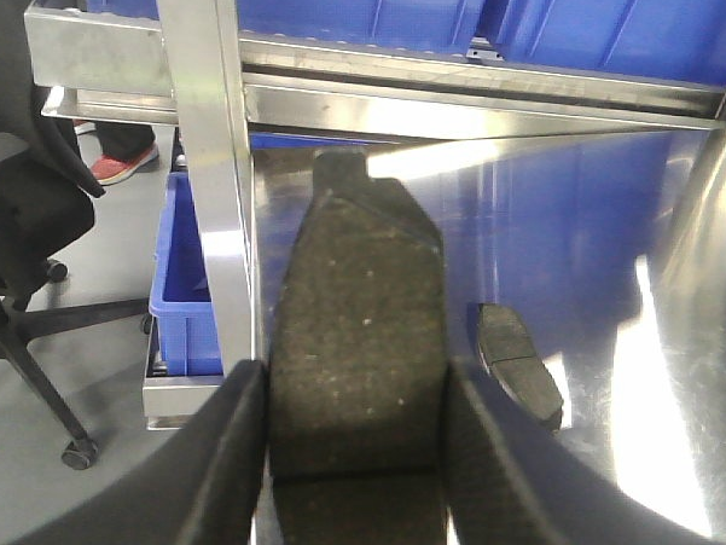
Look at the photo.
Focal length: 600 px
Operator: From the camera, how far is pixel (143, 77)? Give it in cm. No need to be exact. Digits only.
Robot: 57
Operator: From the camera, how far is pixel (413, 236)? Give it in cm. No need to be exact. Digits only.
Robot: 10
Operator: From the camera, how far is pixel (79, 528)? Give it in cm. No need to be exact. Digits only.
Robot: 7
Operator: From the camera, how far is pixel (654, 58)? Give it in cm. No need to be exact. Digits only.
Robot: 72
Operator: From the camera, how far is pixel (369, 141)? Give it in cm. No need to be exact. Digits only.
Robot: 62
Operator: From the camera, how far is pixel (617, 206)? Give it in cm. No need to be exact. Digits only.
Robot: 56
